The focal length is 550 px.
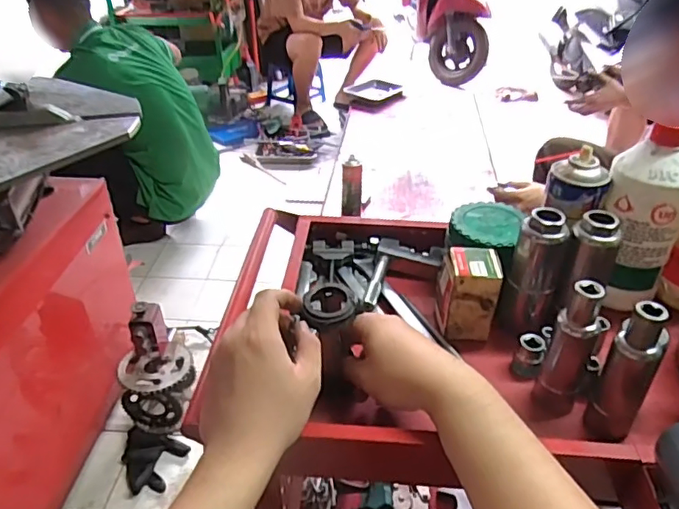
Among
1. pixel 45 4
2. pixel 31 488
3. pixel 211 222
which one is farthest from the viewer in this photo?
pixel 211 222

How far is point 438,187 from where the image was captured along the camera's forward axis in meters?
2.028

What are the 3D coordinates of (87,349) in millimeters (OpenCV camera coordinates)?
(-624, 236, 1369)

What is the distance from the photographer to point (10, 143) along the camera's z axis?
1009mm

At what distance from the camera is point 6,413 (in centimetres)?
147.0

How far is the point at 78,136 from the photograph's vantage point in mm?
1043

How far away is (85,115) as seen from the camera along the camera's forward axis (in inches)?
44.91

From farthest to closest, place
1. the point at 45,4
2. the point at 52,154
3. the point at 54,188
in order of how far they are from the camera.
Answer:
1. the point at 45,4
2. the point at 54,188
3. the point at 52,154

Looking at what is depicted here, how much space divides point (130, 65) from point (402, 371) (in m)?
1.686

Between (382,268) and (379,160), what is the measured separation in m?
1.652

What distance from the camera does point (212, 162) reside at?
2081 millimetres

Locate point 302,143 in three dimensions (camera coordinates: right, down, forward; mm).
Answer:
(-187, -568, 2805)

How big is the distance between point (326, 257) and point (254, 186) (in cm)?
191.7

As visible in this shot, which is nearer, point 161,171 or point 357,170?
point 357,170

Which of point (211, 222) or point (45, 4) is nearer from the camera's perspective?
point (45, 4)

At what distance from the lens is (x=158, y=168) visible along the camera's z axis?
1.915 metres

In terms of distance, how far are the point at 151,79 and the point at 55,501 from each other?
4.229 ft

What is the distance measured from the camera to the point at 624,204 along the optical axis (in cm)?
60.1

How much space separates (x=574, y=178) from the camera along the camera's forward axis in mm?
609

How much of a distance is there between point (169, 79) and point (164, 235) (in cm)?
59.8

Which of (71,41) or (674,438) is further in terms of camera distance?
(71,41)

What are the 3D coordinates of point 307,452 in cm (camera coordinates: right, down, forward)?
(-3.2, 20.4, 56.7)

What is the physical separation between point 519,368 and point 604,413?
96 mm
